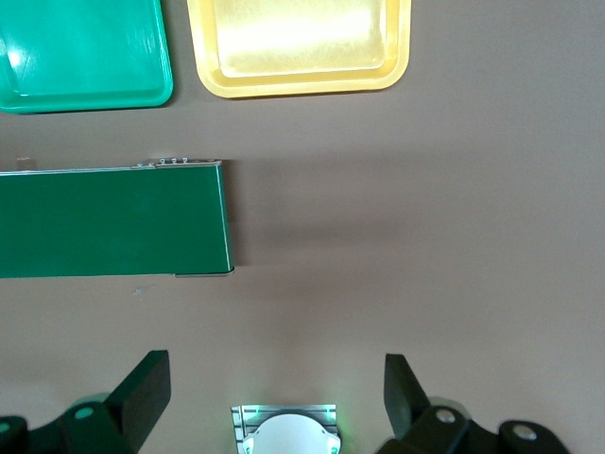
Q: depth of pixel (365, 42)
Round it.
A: Around 46 centimeters.
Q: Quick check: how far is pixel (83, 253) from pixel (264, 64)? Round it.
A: Somewhere around 36 centimeters.
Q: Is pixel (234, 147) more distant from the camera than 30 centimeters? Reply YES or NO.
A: YES
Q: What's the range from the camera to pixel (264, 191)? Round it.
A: Approximately 54 centimeters.
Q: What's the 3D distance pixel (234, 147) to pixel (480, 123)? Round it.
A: Around 34 centimeters.
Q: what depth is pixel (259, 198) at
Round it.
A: Pixel (259, 198) sits about 54 centimeters away.
